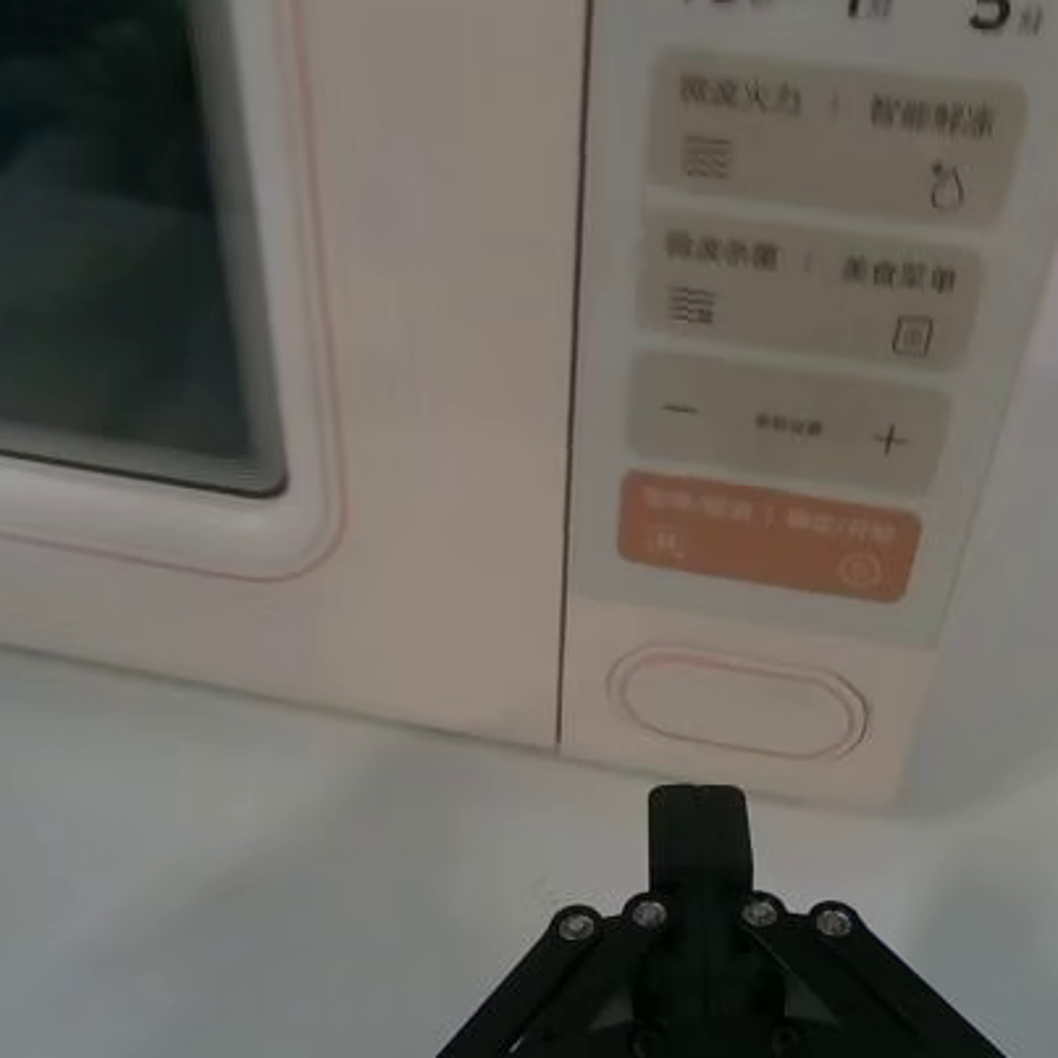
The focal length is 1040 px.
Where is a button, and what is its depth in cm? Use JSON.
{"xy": [744, 704], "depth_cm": 23.1}
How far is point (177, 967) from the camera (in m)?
0.21
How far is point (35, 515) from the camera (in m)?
0.24
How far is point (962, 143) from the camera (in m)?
0.16
